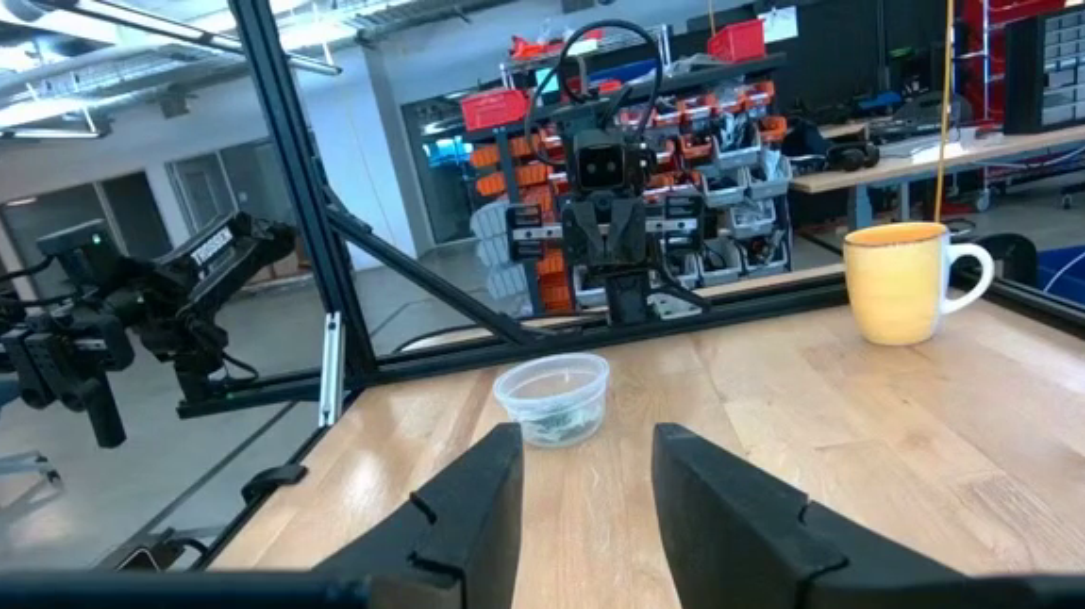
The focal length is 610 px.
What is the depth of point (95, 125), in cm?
496.0
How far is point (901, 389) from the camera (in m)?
0.494
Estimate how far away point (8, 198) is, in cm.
501.5
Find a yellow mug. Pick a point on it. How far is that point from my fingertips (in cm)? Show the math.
Where the fingertips would meet: pixel (586, 447), depth ≈ 10.9 cm
Yellow mug: pixel (902, 283), depth ≈ 53.8 cm
Ahead = object depth − fingertip depth = 53.8 − 10.9 = 42.9 cm
Right of the fingertips ≈ 32.3 cm
Down from the fingertips ≈ -7.1 cm
Distance = √(ahead² + right² + down²) = √(42.9² + 32.3² + (-7.1)²) = 54.2 cm
